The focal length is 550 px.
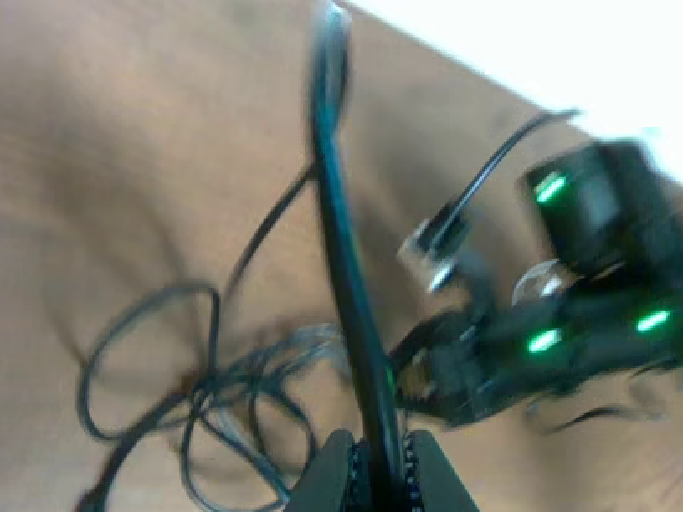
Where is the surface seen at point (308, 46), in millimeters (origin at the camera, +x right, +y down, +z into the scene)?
(-30, -203, 533)

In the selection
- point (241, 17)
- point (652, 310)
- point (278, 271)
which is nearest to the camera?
point (652, 310)

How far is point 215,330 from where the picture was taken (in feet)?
1.250

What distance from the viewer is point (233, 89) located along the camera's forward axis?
1.522 feet

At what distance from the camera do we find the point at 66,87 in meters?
0.386

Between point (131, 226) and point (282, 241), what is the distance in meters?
0.112

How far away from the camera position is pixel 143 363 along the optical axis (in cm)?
34.9

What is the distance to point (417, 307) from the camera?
1.612 feet

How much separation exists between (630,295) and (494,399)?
0.095 metres

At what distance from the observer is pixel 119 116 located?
0.400 meters

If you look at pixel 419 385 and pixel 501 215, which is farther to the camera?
pixel 501 215

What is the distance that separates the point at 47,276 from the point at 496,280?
40.9 cm

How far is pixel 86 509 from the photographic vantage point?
1.003ft

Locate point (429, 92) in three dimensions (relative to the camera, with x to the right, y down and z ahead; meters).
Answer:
(0.101, -0.185, 0.614)

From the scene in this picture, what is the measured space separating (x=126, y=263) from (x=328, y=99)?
10.90 inches

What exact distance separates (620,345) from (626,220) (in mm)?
64

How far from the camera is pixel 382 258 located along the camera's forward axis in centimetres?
48.9

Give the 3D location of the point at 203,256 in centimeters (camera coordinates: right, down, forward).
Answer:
(-9.7, 0.1, 39.6)

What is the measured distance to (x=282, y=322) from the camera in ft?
1.350

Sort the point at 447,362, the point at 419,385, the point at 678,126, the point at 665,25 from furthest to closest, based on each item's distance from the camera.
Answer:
the point at 678,126
the point at 665,25
the point at 419,385
the point at 447,362

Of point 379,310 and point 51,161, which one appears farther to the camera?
point 379,310

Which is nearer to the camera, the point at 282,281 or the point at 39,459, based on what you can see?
the point at 39,459

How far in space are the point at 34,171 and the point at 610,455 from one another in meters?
0.596
